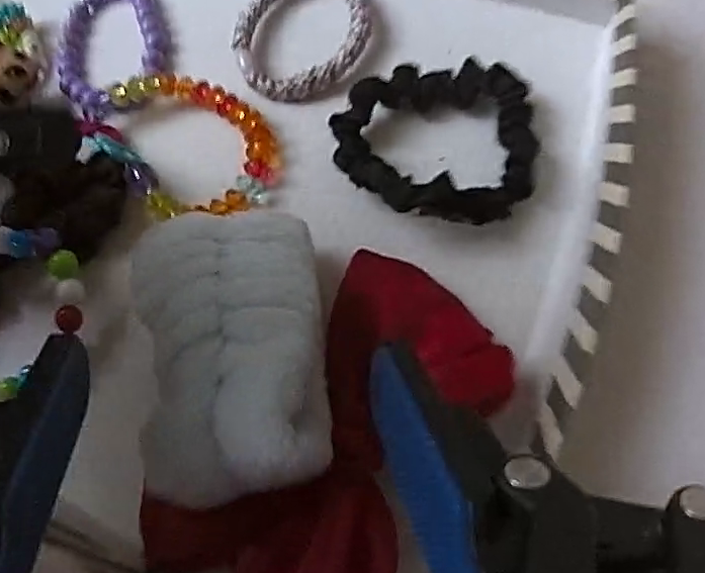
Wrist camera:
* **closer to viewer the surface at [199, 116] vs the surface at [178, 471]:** The surface at [178, 471]
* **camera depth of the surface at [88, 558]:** 14.4 centimeters
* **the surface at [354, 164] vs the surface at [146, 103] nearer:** The surface at [354, 164]
